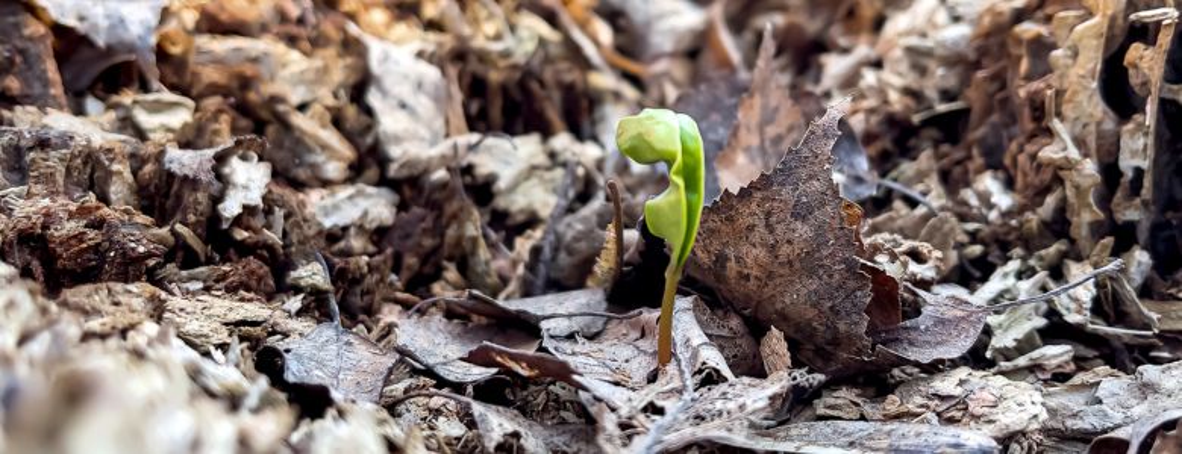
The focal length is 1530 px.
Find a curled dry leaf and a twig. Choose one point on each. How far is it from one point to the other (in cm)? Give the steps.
Curled dry leaf: at (791, 254), depth ≈ 21.6 cm
Twig: at (1064, 288), depth ≈ 22.1 cm
Difference in the image plane ≈ 4.0 cm
Depth difference = 22.1 - 21.6 = 0.5 cm
Distance = √(difference in the image plane² + depth difference²) = √(4.0² + 0.5²) = 4.0 cm
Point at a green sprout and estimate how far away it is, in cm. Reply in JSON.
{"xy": [670, 203], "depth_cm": 19.7}
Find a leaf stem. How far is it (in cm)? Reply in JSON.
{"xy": [667, 315], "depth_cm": 20.6}
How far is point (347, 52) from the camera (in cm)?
28.9
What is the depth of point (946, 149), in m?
0.277
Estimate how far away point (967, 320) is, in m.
0.220
